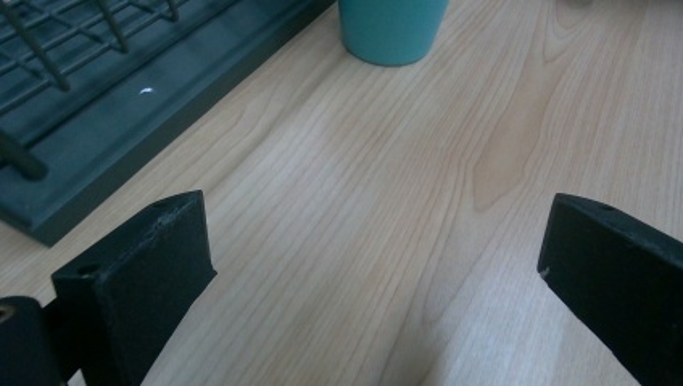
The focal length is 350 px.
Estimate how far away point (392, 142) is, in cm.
18.0
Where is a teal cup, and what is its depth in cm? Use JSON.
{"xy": [390, 28], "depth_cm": 18.9}
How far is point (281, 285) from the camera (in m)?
0.139
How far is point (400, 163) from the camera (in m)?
0.173
